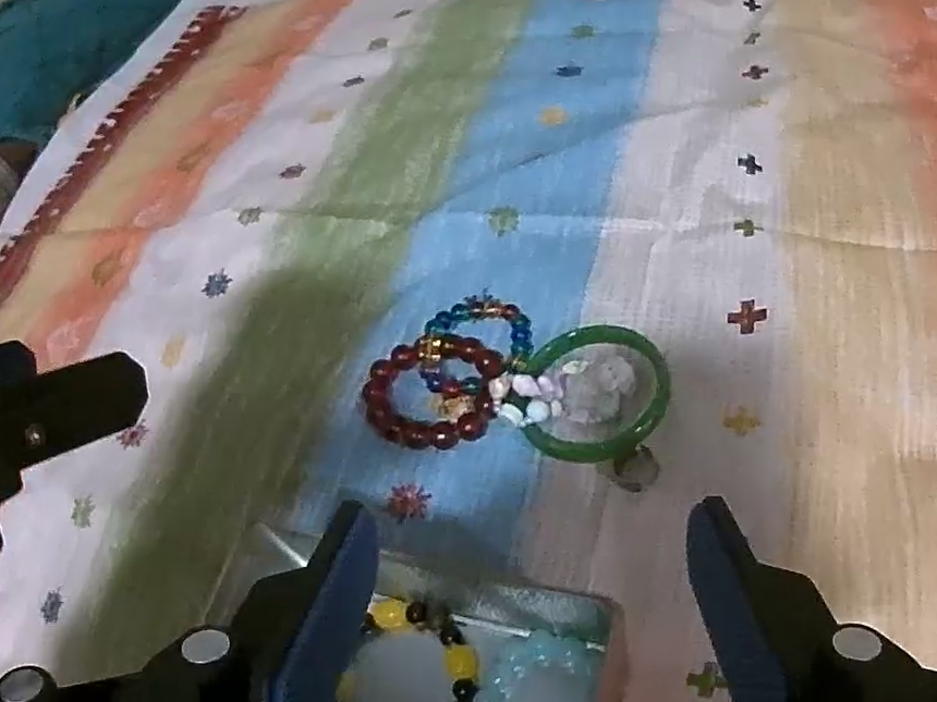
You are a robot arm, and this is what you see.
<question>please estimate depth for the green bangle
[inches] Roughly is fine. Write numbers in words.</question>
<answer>Thirteen inches.</answer>
